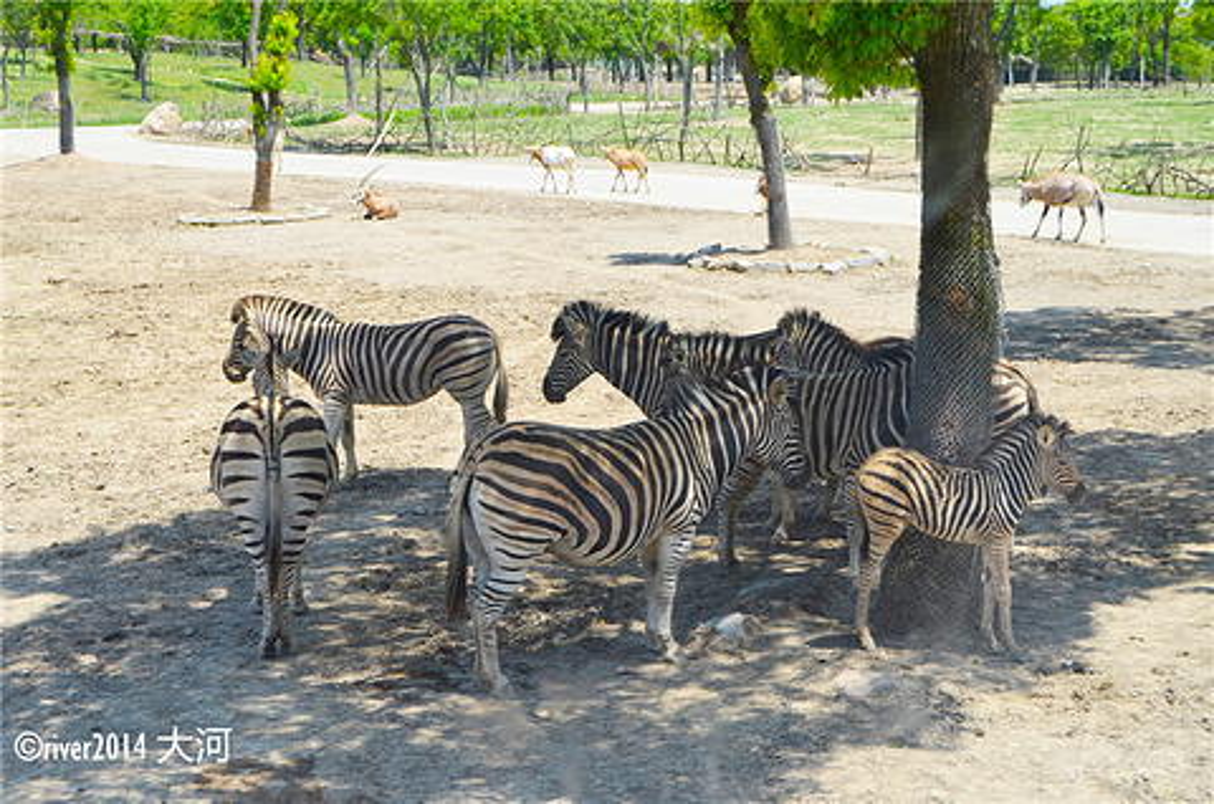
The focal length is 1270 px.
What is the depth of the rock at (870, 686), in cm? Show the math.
Opposite edges: (834, 684), (899, 684)
True size ≈ 37.1 cm
Size in pixels = 899 − 834 = 65 px
Depth = focal length × true size / size in pixels = 1270 × 37.1 / 65 = 724.9 cm
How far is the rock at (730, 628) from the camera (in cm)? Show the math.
Opposite edges: (709, 623), (745, 623)
True size ≈ 23.2 cm
Size in pixels = 745 − 709 = 36 px
Depth = focal length × true size / size in pixels = 1270 × 23.2 / 36 = 818.4 cm
